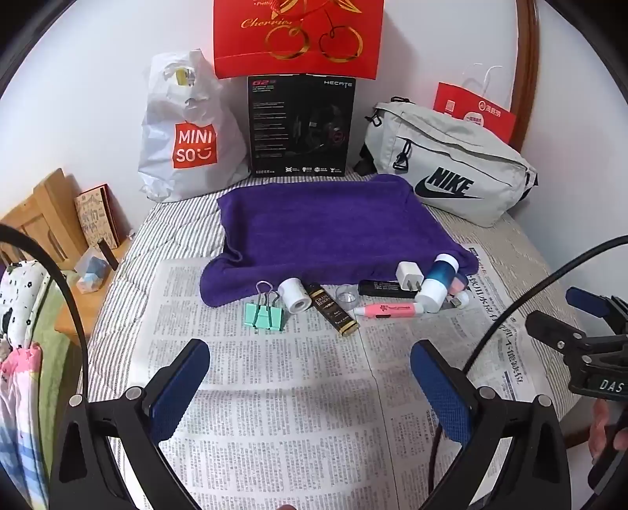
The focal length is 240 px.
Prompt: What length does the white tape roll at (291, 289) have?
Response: 0.041 metres

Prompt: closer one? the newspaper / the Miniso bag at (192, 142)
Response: the newspaper

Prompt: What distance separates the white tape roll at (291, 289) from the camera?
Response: 0.270 metres

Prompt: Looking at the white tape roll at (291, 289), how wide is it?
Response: 0.027 metres

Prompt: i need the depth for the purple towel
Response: 0.375 metres

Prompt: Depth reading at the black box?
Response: 0.408 metres

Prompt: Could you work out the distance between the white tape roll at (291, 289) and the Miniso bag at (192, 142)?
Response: 0.320 metres

